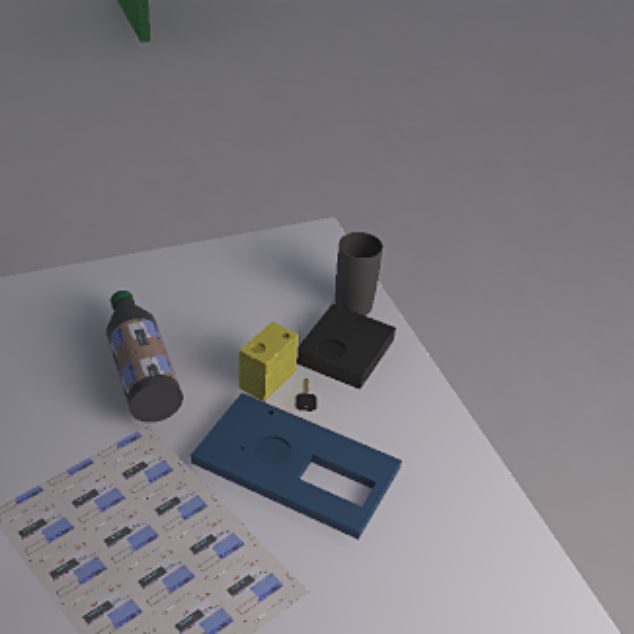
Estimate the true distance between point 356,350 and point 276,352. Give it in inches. ~4.9in
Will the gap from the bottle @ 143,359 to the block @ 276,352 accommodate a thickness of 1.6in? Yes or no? Yes
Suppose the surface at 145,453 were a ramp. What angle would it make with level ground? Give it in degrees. ~0 degrees
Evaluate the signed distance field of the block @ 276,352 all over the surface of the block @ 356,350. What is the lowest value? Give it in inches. ~0.5in
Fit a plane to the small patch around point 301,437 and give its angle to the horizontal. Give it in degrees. ~1 degree
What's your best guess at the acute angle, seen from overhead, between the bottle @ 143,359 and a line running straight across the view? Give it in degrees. ~70 degrees
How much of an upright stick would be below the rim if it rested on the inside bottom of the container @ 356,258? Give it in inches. ~3.9in
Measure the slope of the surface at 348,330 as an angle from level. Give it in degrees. ~0 degrees
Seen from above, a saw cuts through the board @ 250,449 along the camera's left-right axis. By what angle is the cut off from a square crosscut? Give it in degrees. ~67 degrees
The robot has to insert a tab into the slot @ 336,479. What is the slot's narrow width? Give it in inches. ~1.6in
